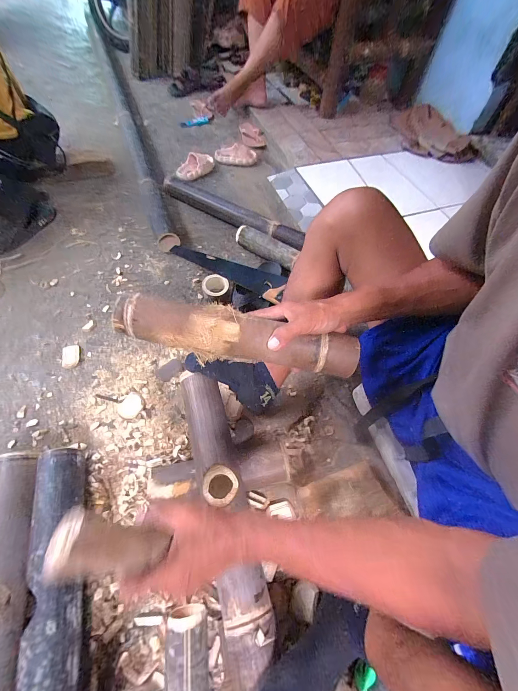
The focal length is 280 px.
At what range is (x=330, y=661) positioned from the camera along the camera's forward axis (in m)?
0.387

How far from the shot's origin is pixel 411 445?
0.459 meters

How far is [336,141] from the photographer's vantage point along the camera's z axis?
1229 mm

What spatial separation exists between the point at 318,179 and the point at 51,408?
1211 millimetres

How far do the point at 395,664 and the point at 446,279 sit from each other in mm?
469

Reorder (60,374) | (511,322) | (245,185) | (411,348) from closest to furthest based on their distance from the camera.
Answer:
(511,322) → (411,348) → (60,374) → (245,185)

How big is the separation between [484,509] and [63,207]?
1300mm

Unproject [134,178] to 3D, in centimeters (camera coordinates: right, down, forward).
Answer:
(-48.9, -65.6, 108.5)

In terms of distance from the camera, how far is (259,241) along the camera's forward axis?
2.860 feet

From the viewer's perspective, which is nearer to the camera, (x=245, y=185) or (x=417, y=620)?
(x=417, y=620)

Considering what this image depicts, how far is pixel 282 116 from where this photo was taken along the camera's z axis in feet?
4.208

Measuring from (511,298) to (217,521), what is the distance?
357 mm

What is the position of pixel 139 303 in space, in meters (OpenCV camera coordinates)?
(-0.164, -0.057, 0.379)

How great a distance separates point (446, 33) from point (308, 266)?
4.733 feet

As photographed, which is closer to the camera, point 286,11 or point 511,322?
point 511,322

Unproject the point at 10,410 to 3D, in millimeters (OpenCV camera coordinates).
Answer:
(-572, 150, 635)

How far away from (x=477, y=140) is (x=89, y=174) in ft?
5.197

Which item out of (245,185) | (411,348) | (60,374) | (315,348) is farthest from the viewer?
(245,185)

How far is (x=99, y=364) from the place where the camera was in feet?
2.300

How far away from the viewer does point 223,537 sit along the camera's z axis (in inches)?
11.91

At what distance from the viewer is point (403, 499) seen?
567mm

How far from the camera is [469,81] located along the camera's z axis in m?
1.081

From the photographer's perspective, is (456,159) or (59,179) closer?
(59,179)
